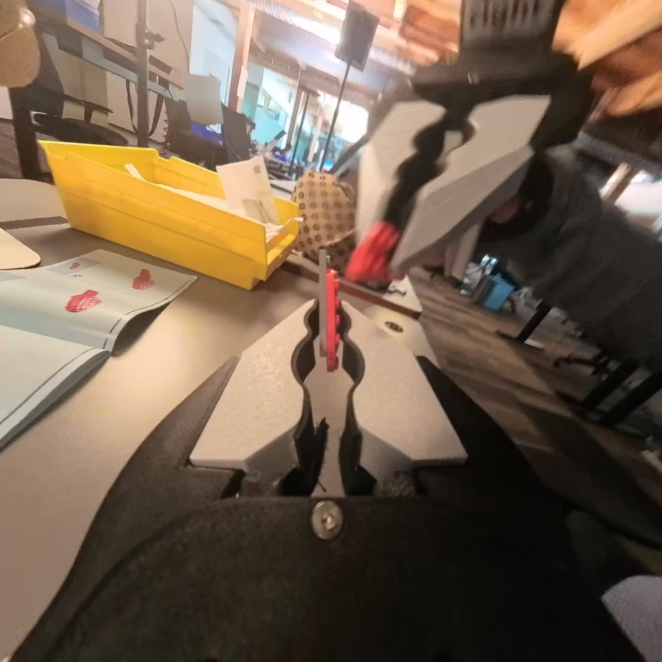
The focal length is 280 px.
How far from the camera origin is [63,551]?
124 mm

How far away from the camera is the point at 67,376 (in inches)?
7.24

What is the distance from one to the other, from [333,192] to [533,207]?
1.568 ft

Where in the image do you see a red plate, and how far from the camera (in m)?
(332, 322), 0.118 m

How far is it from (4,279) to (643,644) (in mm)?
575

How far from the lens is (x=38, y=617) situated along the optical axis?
107 millimetres

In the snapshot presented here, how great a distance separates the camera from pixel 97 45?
153.2 centimetres

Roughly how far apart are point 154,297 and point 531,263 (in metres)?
0.369

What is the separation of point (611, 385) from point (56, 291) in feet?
9.740

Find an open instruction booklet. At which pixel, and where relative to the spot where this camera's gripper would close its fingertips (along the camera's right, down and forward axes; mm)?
(71, 304), offset (-217, -7, 80)

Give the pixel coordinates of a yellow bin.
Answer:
(161, 214)

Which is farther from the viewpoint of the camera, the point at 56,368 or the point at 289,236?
the point at 289,236

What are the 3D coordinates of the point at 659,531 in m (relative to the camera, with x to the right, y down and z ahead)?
(0.434, 0.266, 0.367)

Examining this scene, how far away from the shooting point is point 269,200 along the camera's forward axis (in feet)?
1.638

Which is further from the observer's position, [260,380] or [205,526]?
[260,380]

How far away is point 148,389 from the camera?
21.0 cm

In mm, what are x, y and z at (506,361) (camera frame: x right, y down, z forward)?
(1560, 268, 2471)

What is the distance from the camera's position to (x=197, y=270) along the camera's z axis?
400 mm

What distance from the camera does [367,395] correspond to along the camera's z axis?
0.081 m
